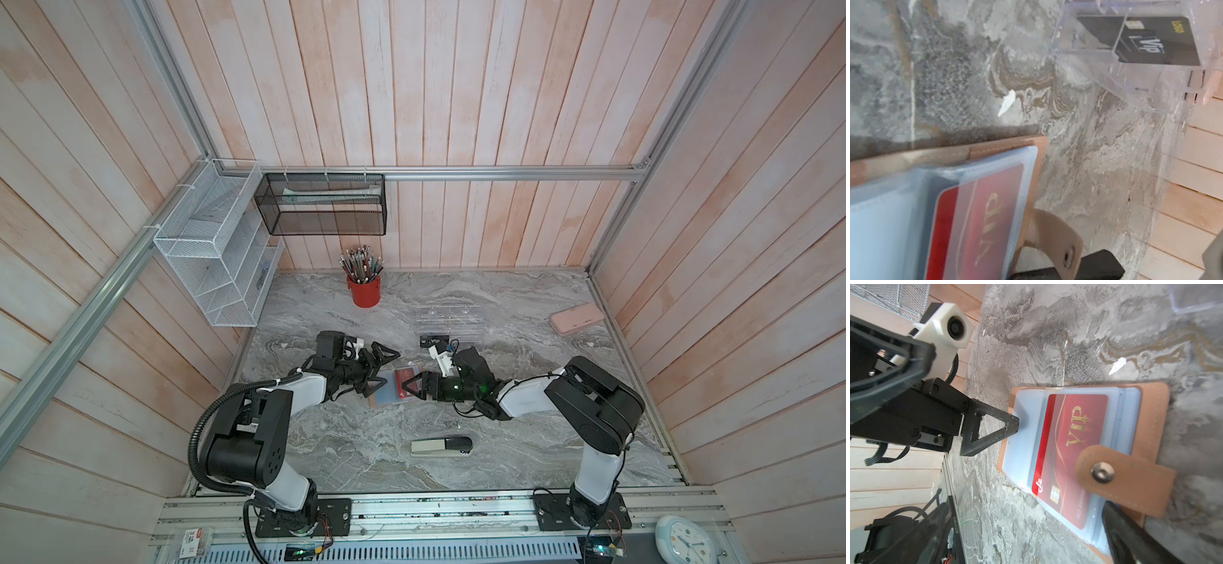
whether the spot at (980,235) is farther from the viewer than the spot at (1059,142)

No

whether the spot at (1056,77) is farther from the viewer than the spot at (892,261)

Yes

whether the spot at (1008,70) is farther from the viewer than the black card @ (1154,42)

No

